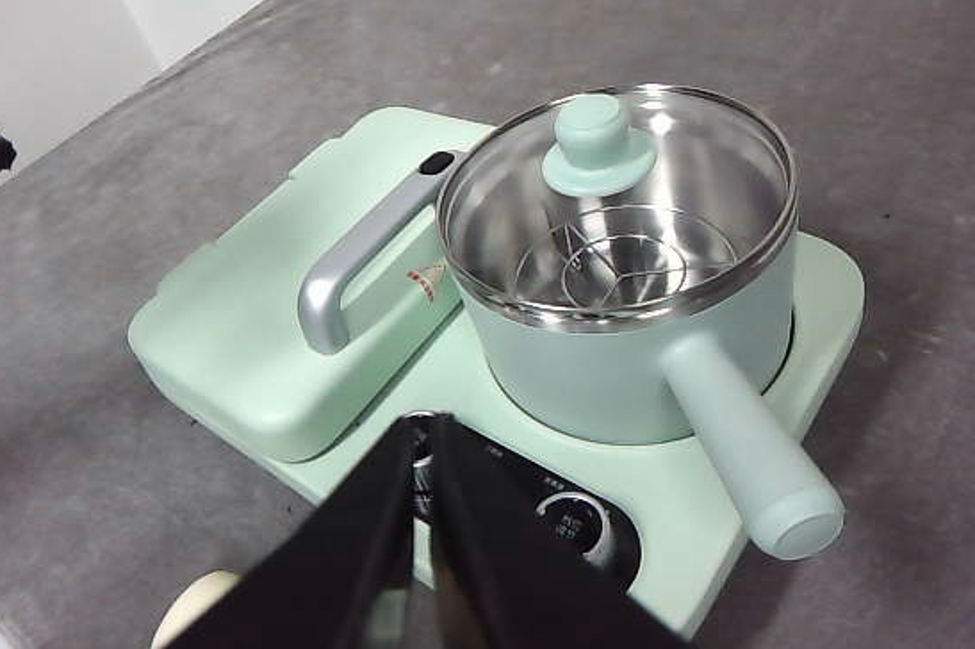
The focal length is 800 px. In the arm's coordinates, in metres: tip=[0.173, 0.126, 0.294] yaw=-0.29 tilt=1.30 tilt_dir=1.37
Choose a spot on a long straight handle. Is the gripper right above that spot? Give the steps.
Long straight handle: pixel (790, 510)
Going straight down, the gripper lands: below the picture
Error right in the picture ≈ 0.075 m
Error up in the picture ≈ 0.076 m
Picture right, in the arm's axes = (cos(yaw), sin(yaw)) = (cos(-0.29), sin(-0.29)) = (0.958, -0.286)
Picture up, in the arm's axes = (-sin(yaw), cos(yaw)) = (0.286, 0.958)
Move = error right * picture right + error up * picture up = 0.075 * (0.958, -0.286) + 0.076 * (0.286, 0.958) = (0.094, 0.051) m
Target = tip + move = (0.173, 0.126) + (0.094, 0.051) = (0.267, 0.177) m
Length of the move = sqrt(0.094^2 + 0.051^2) = 0.107 m
Lined up (within 0.02 m)? 0.107 >= 0.02, so no
